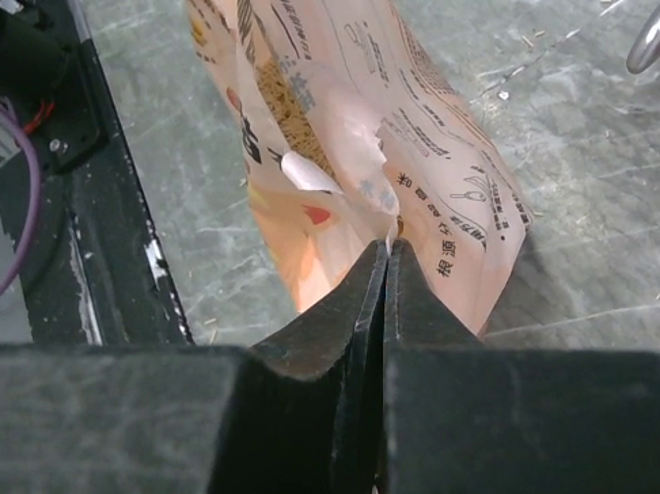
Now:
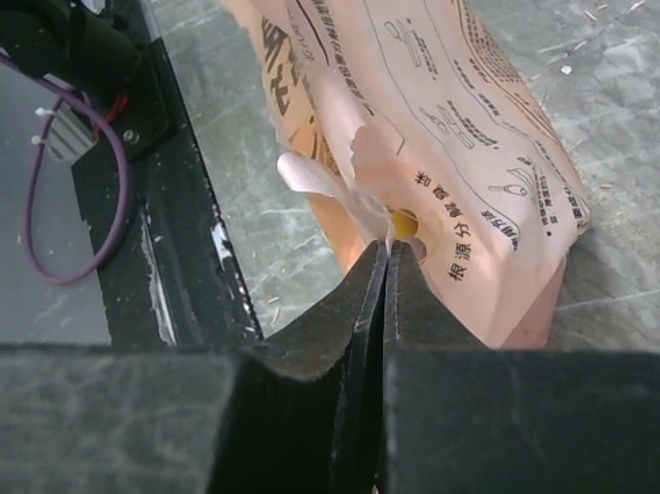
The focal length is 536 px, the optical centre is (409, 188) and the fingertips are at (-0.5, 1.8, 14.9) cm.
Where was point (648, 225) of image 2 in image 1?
[577, 254]
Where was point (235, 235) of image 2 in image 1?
[171, 253]
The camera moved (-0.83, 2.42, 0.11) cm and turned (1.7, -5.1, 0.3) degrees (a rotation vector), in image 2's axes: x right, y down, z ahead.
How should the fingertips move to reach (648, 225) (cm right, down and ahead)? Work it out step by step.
Same point in image 1: (577, 254)
Lens distortion: small
Corrected for the turn = (577, 254) rotated by (-1.7, 5.1, -0.3) degrees = (632, 272)
Disparity in y = 272 − 225 = 47 px
Pixels from centre = 272 − 188 = 84 px
Depth = (focal length × move down − pixels from centre × move ahead) ÷ disparity = (536 × 2.42 − 84 × 0.11) ÷ 47 = (1297.12 − 9.24) ÷ 47 = 1287.88 ÷ 47 = 27.4 cm
Right of the camera = (x − centre x) × depth ÷ focal length = (648 − 409) × 27.4 ÷ 536 = 12.2 cm
Down from the camera = (y − centre y) × depth ÷ focal length = (225 − 188) × 27.4 ÷ 536 = 1.9 cm
From the fingertips = (right, down, depth) − fingertips = (12.2, 1.9, 27.4) − (-0.5, 1.8, 14.9) = (12.7, 0.1, 12.5) cm
Between the fingers? no
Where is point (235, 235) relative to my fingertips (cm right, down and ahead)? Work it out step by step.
Same point in image 1: (171, 253)
Lens distortion: small
Corrected for the turn = (171, 253) rotated by (-1.7, 5.1, -0.3) degrees = (226, 268)
Disparity in y = 268 − 235 = 33 px
Pixels from centre = 268 − 188 = 80 px
Depth = (focal length × move down − pixels from centre × move ahead) ÷ disparity = (536 × 2.42 − 80 × 0.11) ÷ 33 = (1297.12 − 8.8) ÷ 33 = 1288.32 ÷ 33 = 39.0 cm
Right of the camera = (x − centre x) × depth ÷ focal length = (235 − 409) × 39.0 ÷ 536 = -12.7 cm
Down from the camera = (y − centre y) × depth ÷ focal length = (235 − 188) × 39.0 ÷ 536 = 3.4 cm
From the fingertips = (right, down, depth) − fingertips = (-12.7, 3.4, 39.0) − (-0.5, 1.8, 14.9) = (-12.2, 1.6, 24.1) cm
Between the fingers? no
